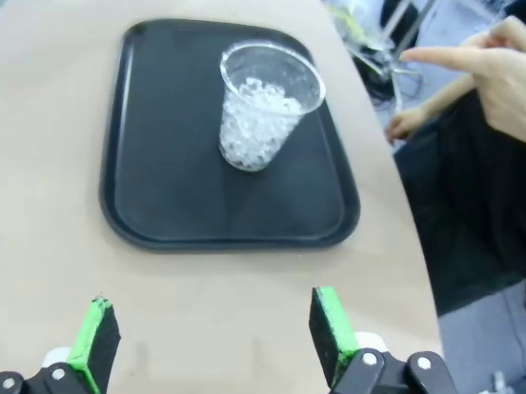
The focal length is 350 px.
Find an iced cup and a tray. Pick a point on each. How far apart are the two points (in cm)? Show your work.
Iced cup: pixel (263, 109), depth ≈ 28.6 cm
Tray: pixel (154, 180), depth ≈ 34.5 cm
Offset across the image ≈ 11.8 cm
Depth offset = 34.5 − 28.6 = 5.9 cm
Total distance = √(offset across the image² + depth offset²) = √(11.8² + 5.9²) = 13.2 cm
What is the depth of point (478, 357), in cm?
111.6
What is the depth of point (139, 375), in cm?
25.6
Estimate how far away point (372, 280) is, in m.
0.333
